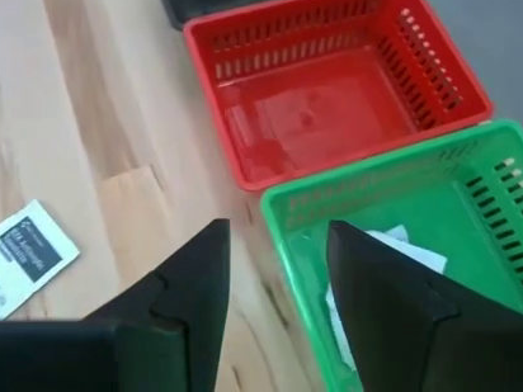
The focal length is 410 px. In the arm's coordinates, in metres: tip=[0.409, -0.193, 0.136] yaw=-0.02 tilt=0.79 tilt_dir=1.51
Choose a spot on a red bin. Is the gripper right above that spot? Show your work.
Red bin: pixel (329, 88)
Going straight down, the gripper lands at: (248, 300)
Gap right in the image ≈ 0.058 m
Gap up in the image ≈ 0.146 m
Image right, in the arm's axes = (cos(yaw), sin(yaw)) = (cos(-0.02), sin(-0.02)) = (1.000, -0.020)
Image up, in the arm's axes = (-sin(yaw), cos(yaw)) = (0.020, 1.000)
Move = gap right × image right + gap up × image up = 0.058 × (1.000, -0.020) + 0.146 × (0.020, 1.000) = (0.061, 0.145) m
Target = tip + move = (0.409, -0.193) + (0.061, 0.145) = (0.470, -0.048) m
Length of the move = √(0.061² + 0.145²) = 0.157 m
Lined up (within 0.02 m)? 0.157 ≥ 0.02, so no
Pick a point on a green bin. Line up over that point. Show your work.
Green bin: pixel (443, 227)
Going straight down, the gripper lands at: (248, 300)
Gap right in the image ≈ 0.123 m
Gap up in the image ≈ 0.044 m
Image right, in the arm's axes = (cos(yaw), sin(yaw)) = (cos(-0.02), sin(-0.02)) = (1.000, -0.020)
Image up, in the arm's axes = (-sin(yaw), cos(yaw)) = (0.020, 1.000)
Move = gap right × image right + gap up × image up = 0.123 × (1.000, -0.020) + 0.044 × (0.020, 1.000) = (0.124, 0.042) m
Target = tip + move = (0.409, -0.193) + (0.124, 0.042) = (0.533, -0.151) m
Length of the move = √(0.124² + 0.042²) = 0.131 m
Lined up before moving (within 0.02 m)? 0.131 ≥ 0.02, so no
